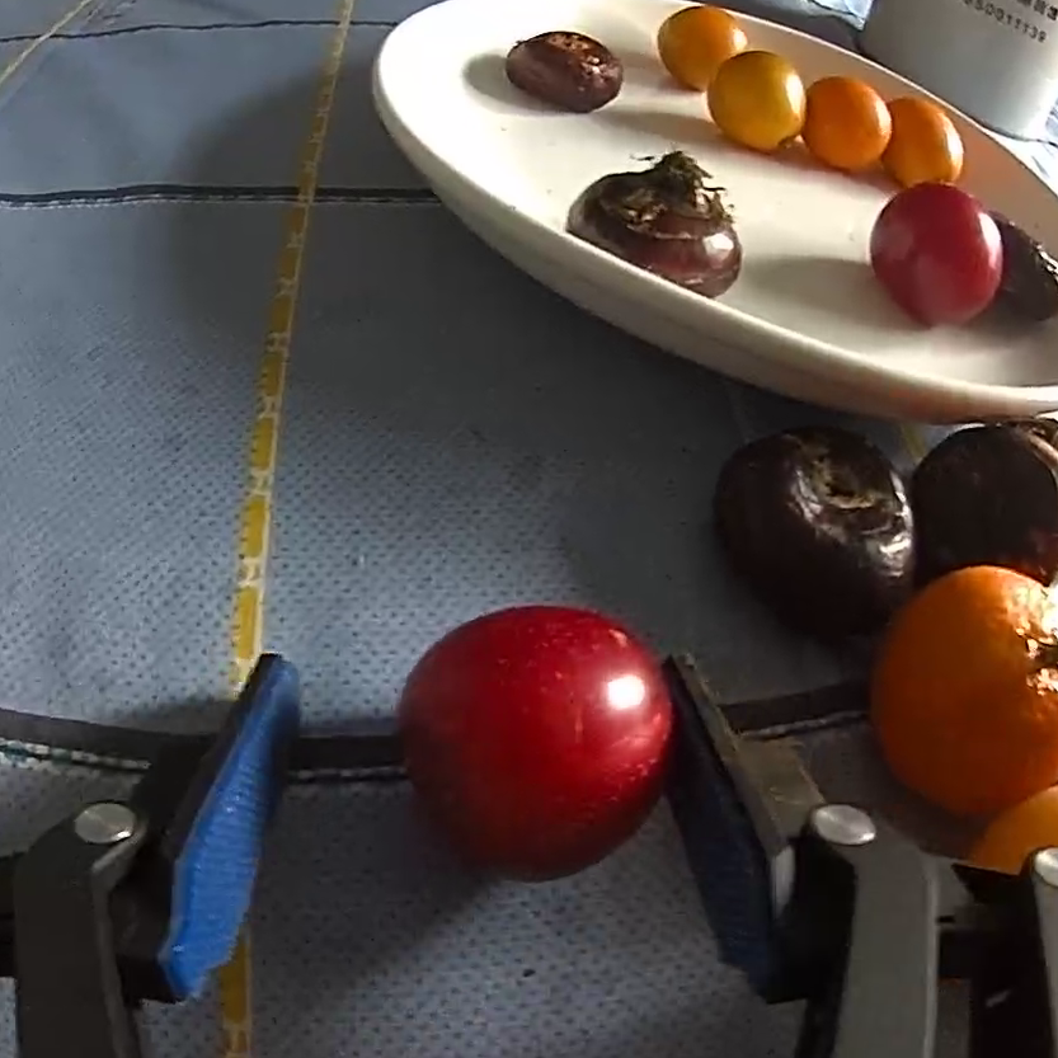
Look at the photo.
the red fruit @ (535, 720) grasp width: 1.4 inches
